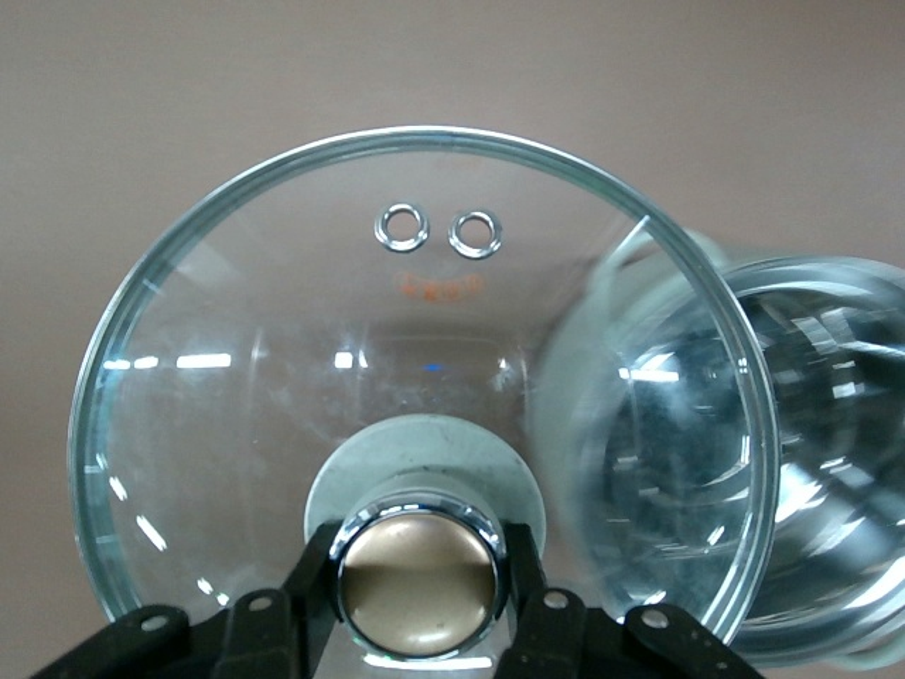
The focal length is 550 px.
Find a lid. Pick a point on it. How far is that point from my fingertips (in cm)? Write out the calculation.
Where the fingertips would meet: at (422, 553), depth ≈ 16.4 cm
Lid: at (648, 432), depth ≈ 23.9 cm
Forward = object depth - fingertip depth = 23.9 - 16.4 = 7.5 cm
Right of the fingertips ≈ 9.4 cm
Down from the fingertips ≈ -2.4 cm
Straight-line distance = sqrt(forward^2 + right^2 + down^2) = sqrt(7.5^2 + 9.4^2 + (-2.4)^2) = 12.3 cm
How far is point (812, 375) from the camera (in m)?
0.36
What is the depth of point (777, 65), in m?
0.38
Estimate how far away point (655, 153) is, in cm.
38.7
